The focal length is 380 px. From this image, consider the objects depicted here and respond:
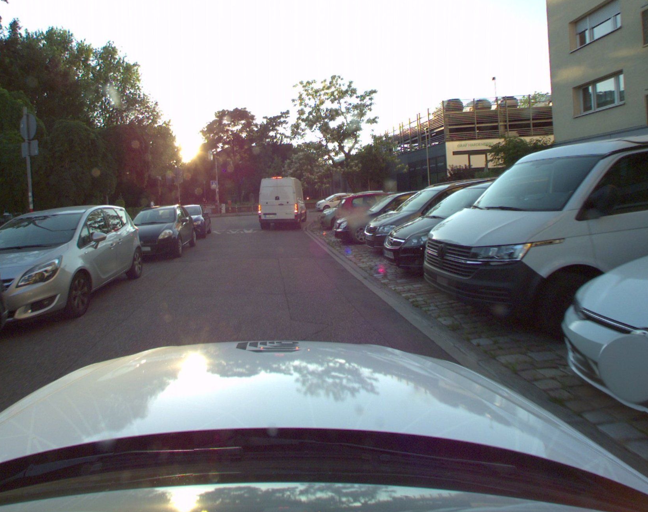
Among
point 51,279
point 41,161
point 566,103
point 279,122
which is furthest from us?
point 279,122

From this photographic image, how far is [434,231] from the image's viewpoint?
5396mm

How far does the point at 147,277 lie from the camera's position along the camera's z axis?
25.6 feet

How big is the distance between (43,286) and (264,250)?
23.4ft

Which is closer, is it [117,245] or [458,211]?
[458,211]

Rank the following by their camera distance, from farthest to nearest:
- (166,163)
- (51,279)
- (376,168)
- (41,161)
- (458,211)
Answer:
1. (376,168)
2. (166,163)
3. (41,161)
4. (458,211)
5. (51,279)

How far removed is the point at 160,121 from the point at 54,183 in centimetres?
3186

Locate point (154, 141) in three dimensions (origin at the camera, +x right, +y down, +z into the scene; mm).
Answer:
(-17609, -11480, 36014)

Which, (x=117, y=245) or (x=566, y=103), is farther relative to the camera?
(x=566, y=103)

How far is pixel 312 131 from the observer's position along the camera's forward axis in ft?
109

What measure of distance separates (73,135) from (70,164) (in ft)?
4.16

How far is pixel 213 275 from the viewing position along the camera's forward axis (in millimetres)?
7728

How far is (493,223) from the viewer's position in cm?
459

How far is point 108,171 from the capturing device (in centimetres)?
1590

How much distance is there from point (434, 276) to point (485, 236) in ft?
2.86

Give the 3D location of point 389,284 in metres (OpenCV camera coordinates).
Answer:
(1.09, 0.47, 7.18)

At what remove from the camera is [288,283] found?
7.16 m

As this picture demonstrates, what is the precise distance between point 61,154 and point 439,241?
16370 mm

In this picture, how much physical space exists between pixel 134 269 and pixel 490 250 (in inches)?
251

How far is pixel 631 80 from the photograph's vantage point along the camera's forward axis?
14.8 metres

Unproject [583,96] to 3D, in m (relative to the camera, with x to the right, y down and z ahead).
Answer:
(10.89, -6.78, 17.43)

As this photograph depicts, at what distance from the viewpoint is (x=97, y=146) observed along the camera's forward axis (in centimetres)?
1559

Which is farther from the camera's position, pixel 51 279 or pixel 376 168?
pixel 376 168
